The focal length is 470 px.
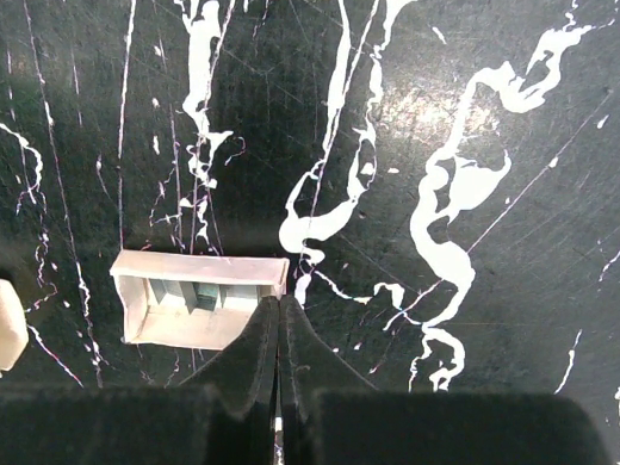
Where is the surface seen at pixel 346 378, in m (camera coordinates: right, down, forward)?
(0.007, 0.027, 0.086)

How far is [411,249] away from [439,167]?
0.029 metres

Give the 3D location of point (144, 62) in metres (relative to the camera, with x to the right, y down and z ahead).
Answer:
(-0.042, -0.043, 0.118)

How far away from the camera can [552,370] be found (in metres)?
0.180

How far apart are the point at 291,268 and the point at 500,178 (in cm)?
6.8

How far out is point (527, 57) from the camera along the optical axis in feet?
0.388

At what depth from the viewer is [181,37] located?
0.115 metres

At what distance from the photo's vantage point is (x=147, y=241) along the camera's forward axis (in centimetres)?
14.8

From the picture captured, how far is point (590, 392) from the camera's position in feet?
0.613

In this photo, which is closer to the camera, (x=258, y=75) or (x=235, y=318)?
(x=258, y=75)

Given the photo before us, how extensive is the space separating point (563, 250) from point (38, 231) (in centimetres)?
16.7

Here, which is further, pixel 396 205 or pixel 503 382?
pixel 503 382

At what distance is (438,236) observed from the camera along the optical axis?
0.147 meters

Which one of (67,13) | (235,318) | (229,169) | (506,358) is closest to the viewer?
(67,13)

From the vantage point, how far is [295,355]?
9.5 cm

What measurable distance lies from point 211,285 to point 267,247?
22 millimetres

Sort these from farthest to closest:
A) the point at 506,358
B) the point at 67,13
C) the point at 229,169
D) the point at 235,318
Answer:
the point at 506,358, the point at 235,318, the point at 229,169, the point at 67,13

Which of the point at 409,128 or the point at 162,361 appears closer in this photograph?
the point at 409,128

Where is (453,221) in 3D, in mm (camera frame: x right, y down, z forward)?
(43, -3, 144)

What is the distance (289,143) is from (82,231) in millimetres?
73

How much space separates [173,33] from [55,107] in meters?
0.040

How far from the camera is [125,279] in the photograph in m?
0.143

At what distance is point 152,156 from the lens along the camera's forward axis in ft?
0.434
